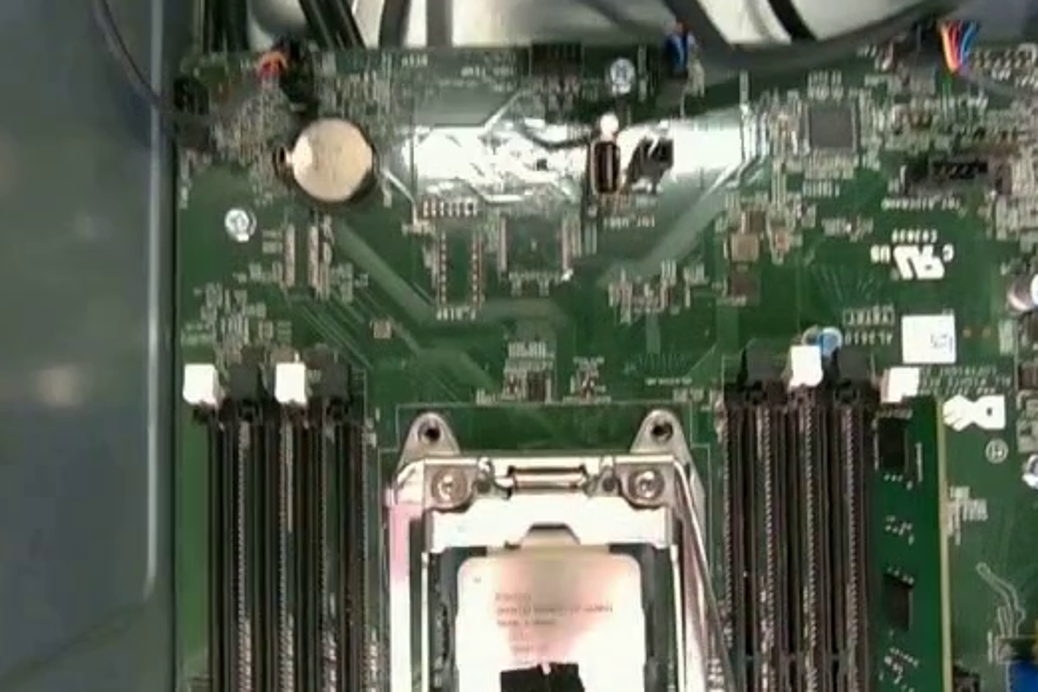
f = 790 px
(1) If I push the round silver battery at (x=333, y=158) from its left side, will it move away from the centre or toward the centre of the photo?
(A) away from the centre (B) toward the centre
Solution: (B)
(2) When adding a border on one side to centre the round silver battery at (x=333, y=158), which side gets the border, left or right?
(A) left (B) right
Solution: (A)
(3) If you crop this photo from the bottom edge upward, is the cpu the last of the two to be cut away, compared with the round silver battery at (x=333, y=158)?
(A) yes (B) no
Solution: (B)
